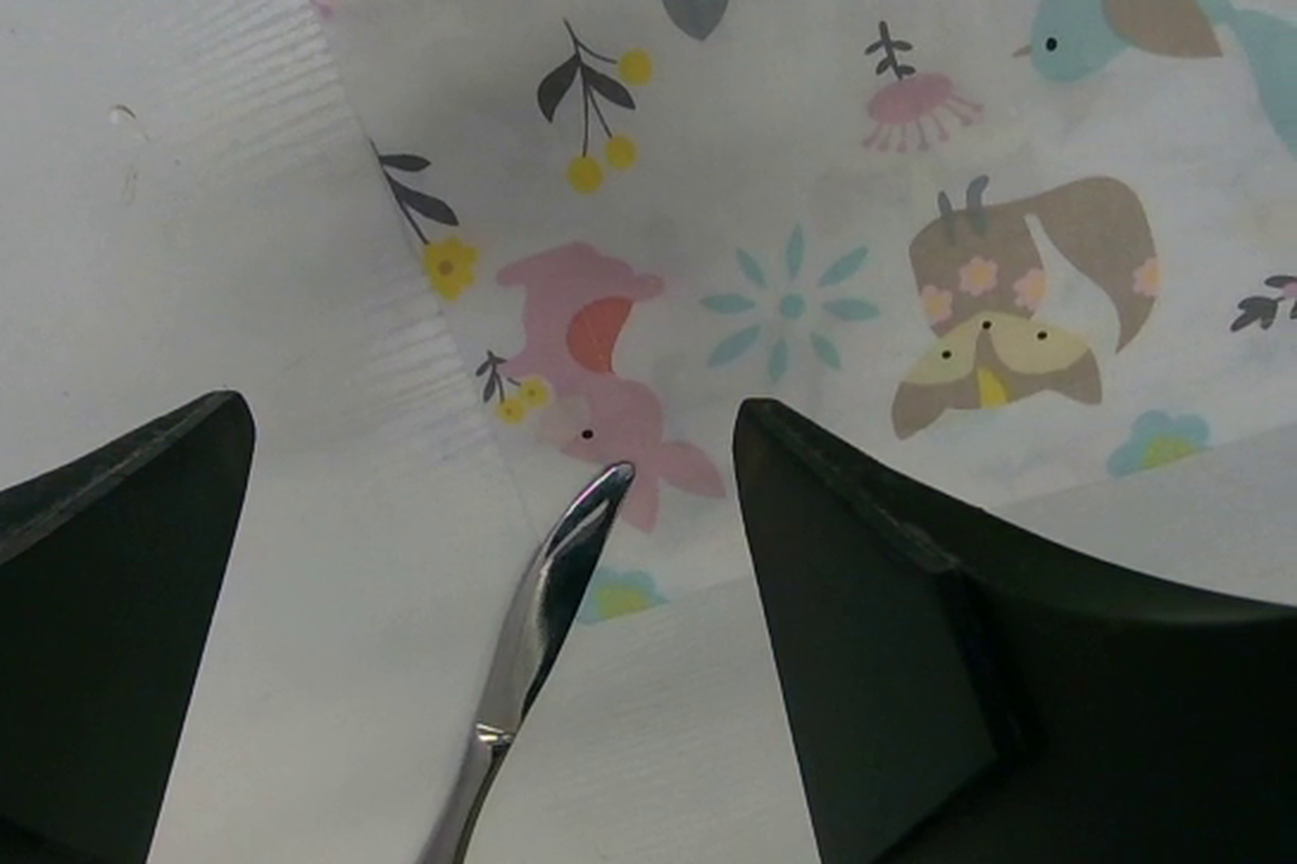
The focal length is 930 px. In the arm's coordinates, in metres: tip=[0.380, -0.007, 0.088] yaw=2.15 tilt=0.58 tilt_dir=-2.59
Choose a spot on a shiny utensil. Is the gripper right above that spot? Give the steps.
Shiny utensil: pixel (543, 610)
Going straight down, the gripper lands at: (498, 293)
Gap right in the image: about 0.012 m
Gap up in the image: about -0.090 m
Image right, in the arm's axes = (cos(yaw), sin(yaw)) = (cos(2.15), sin(2.15)) = (-0.547, 0.837)
Image up, in the arm's axes = (-sin(yaw), cos(yaw)) = (-0.837, -0.547)
Move = gap right * image right + gap up * image up = 0.012 * (-0.547, 0.837) + (-0.090) * (-0.837, -0.547) = (0.069, 0.059) m
Goal = tip + move = (0.380, -0.007) + (0.069, 0.059) = (0.449, 0.052) m
Distance to move = sqrt(0.069^2 + 0.059^2) = 0.091 m
Lined up (within 0.02 m)? 0.091 >= 0.02, so no
